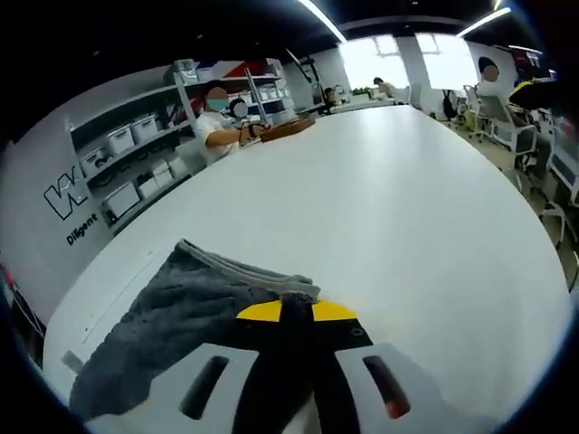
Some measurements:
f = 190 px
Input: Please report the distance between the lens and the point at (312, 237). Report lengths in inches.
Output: Somewhere near 8.1 in.
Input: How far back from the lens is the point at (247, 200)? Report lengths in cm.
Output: That's 35.9 cm.
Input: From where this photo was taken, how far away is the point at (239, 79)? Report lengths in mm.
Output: I'd estimate 2602 mm.
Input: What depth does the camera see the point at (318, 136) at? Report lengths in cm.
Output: It's 69.8 cm away.
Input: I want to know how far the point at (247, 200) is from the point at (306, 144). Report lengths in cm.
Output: I'd say 38.5 cm.
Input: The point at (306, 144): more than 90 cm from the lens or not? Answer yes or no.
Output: No.
